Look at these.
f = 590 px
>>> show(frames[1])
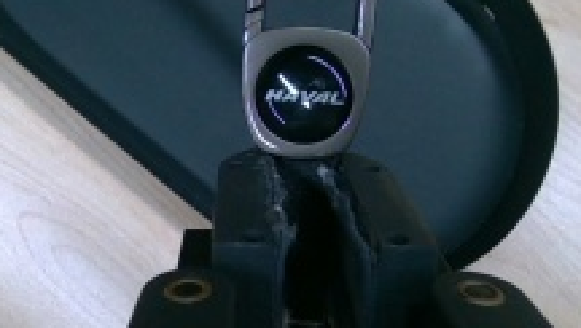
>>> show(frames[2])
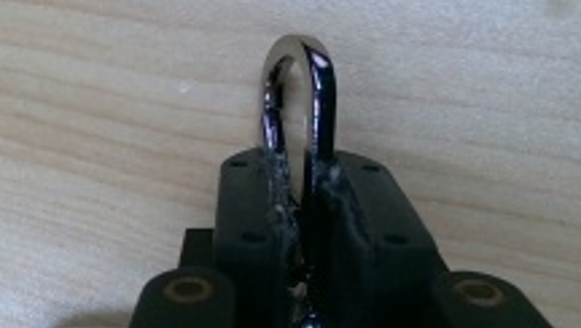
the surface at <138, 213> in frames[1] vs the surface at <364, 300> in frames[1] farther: the surface at <138, 213> in frames[1]
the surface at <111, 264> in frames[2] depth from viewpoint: 111 mm
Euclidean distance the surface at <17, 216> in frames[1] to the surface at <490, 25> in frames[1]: 227 mm
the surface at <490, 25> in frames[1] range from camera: 268 mm
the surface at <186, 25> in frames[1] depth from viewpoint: 262 mm
